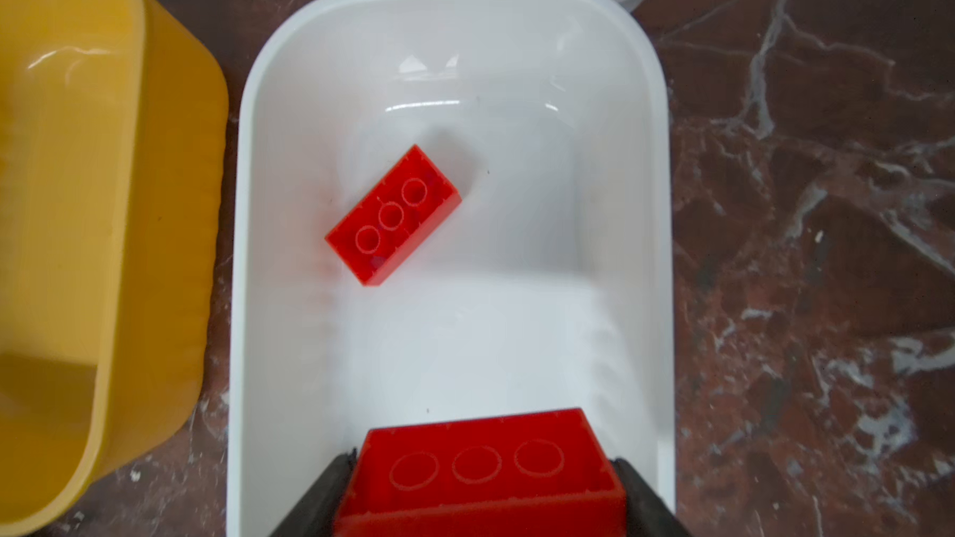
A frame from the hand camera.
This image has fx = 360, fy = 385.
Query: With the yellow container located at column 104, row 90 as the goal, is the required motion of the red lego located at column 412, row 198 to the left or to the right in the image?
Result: left
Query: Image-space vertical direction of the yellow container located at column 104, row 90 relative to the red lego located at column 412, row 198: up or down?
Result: up
